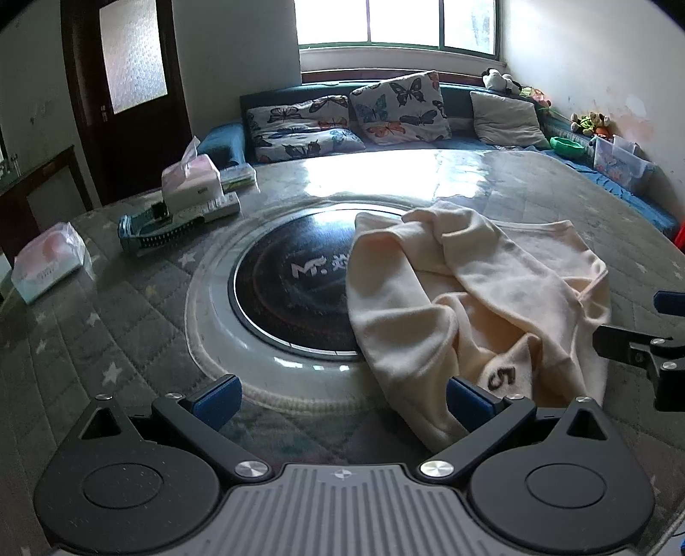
Going straight from the crumpled cream fleece garment at [467, 294] to the surface at [359, 255] covers 9.6 cm.
Going straight from the surface at [394, 394] to the surface at [97, 227] covers 57.9 cm.
Going straight from the surface at [404, 102] to the surface at [268, 36] covers 98.9 cm.
Going straight from the surface at [475, 138] to the surface at [491, 98] covers 35.7 cm.
Of the surface at [404, 102] and the crumpled cream fleece garment at [467, 294], the camera is closer to the crumpled cream fleece garment at [467, 294].
Checking the surface at [475, 138] against the surface at [97, 227], the farther from the camera turns out to be the surface at [475, 138].
The depth of the surface at [394, 394] is 17.6 cm.
Judging by eye, the surface at [268, 36] is 145.1 cm from the camera.
